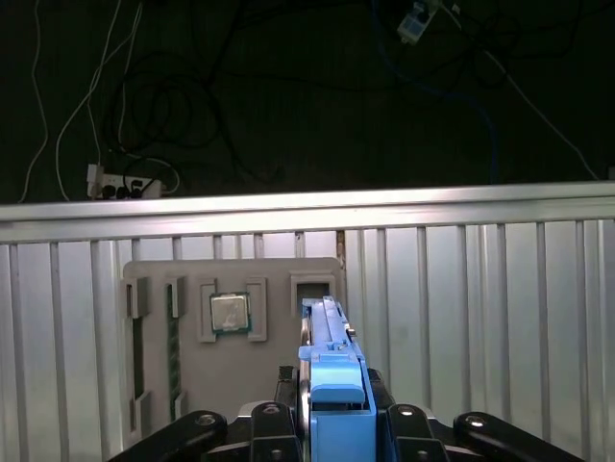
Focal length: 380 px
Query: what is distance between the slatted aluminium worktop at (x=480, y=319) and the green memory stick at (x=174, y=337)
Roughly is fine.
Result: Looks like 29cm.
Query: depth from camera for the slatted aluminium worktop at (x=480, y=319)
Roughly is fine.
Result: Around 37cm.
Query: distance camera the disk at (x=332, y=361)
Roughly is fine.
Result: I'd estimate 13cm.
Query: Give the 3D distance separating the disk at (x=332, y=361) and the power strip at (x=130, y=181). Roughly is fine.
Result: Straight line: 118cm.
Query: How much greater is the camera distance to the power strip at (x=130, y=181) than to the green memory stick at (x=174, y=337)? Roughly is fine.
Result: About 80cm.
